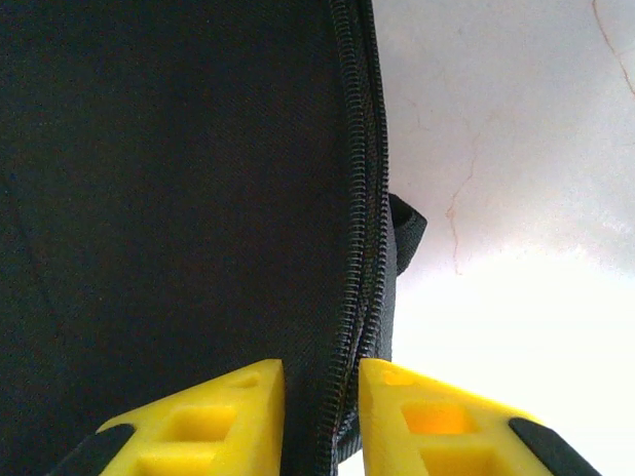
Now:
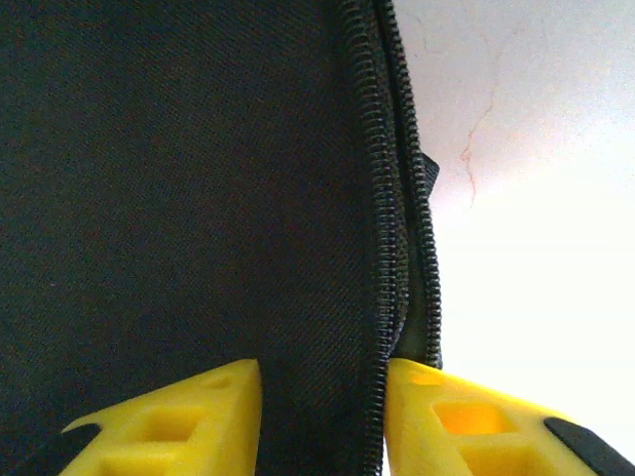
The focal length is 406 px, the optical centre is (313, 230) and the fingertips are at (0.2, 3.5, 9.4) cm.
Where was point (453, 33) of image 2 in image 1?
[441, 115]
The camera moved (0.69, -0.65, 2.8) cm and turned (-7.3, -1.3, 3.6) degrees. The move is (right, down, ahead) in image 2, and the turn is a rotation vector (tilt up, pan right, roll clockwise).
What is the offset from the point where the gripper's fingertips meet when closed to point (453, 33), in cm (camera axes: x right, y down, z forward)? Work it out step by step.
Same point in image 1: (441, 115)
Lens distortion: small, but the parallax is too slight for a reliable depth
Depth ≈ 15.4 cm
Right of the camera ≈ 5.4 cm
Down from the camera ≈ -7.6 cm
From the fingertips = (right, down, depth) - fingertips = (5.4, -7.6, 15.4) - (0.2, 3.5, 9.4) = (5.2, -11.1, 6.0) cm
If I closed now, would that point be between the fingertips? no
